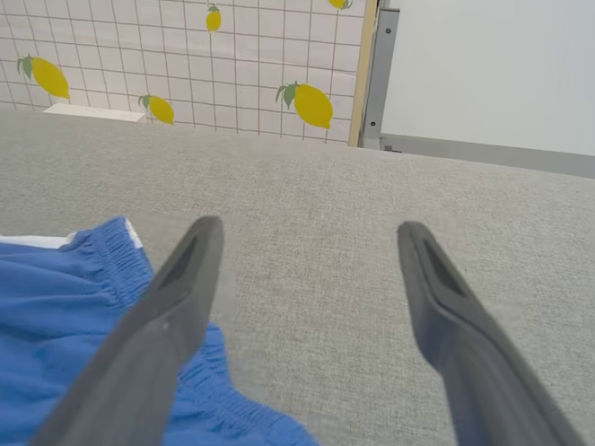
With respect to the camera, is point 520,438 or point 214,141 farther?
point 214,141

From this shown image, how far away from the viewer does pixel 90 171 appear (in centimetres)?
33.7

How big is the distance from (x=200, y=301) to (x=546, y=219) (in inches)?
12.31

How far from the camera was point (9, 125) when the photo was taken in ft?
1.330

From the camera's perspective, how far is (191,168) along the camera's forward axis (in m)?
0.355

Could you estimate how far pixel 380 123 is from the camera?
1.011 m

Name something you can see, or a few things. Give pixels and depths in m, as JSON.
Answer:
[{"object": "gathered waistband", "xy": [122, 255], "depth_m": 0.225}]

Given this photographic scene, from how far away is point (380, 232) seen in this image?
296 mm

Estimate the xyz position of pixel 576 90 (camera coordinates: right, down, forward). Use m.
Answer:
(0.607, -0.289, 0.945)

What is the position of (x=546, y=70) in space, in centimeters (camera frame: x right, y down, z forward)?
(53.5, -32.7, 93.0)

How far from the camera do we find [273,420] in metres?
0.174

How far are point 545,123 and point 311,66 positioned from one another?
0.563m

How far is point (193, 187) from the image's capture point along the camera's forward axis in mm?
328

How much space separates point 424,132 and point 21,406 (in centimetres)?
102.0

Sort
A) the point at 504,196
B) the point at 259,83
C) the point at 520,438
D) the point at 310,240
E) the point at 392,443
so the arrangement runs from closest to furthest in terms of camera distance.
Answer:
the point at 520,438
the point at 392,443
the point at 310,240
the point at 504,196
the point at 259,83

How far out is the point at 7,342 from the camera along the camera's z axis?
18.9cm

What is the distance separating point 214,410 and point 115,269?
0.287ft

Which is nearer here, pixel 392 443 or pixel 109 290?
pixel 392 443
